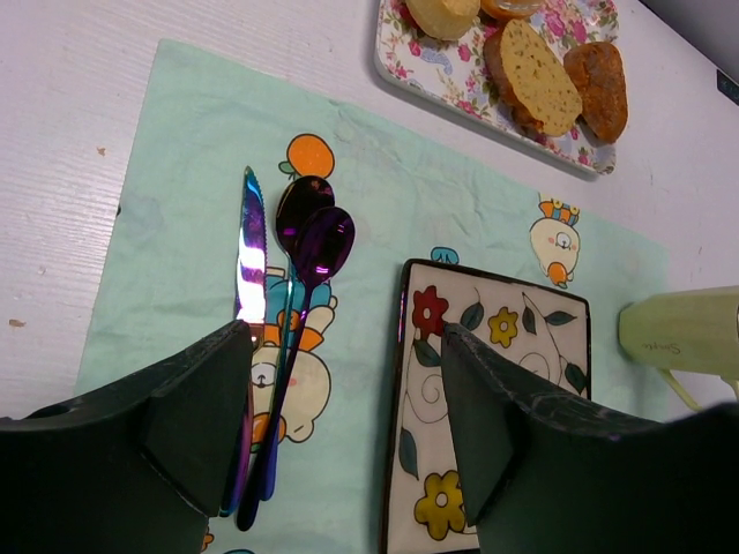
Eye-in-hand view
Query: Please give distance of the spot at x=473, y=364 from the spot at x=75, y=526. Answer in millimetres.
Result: 80 millimetres
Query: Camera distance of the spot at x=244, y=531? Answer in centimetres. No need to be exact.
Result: 27 centimetres
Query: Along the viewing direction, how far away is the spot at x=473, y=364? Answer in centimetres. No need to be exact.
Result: 10 centimetres
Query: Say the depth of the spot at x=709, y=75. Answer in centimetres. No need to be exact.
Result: 63 centimetres
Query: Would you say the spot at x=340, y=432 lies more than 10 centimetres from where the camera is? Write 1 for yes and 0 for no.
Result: 1
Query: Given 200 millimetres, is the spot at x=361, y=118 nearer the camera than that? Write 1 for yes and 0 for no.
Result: 0
